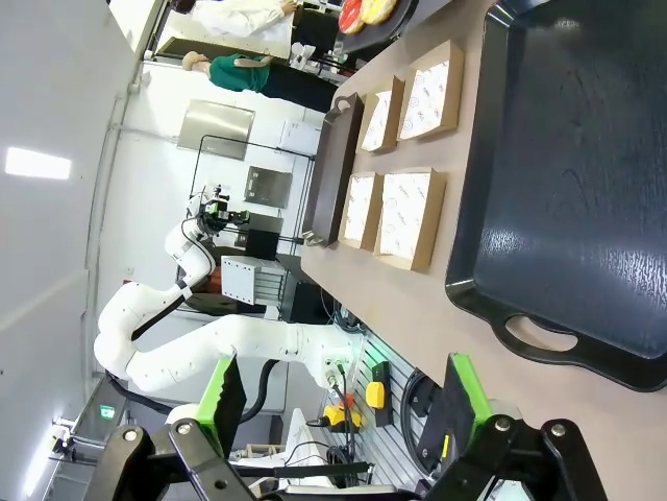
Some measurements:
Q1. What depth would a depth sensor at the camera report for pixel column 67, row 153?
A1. Maybe 2.58 m.

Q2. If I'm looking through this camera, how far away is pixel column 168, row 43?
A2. Somewhere near 3.90 m.

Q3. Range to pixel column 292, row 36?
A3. Estimated at 2.17 m.

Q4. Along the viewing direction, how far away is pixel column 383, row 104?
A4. Estimated at 0.70 m.

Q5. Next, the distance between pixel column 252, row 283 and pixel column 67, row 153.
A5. About 2.16 m, straight-line.

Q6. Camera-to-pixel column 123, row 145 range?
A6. Somewhere near 3.76 m.

